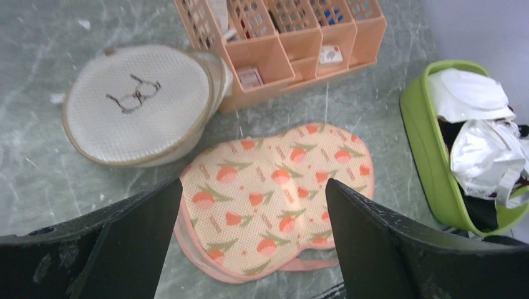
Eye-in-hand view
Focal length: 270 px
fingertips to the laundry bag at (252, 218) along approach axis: 7 cm
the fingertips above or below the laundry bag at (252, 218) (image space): above
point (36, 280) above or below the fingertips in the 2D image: below
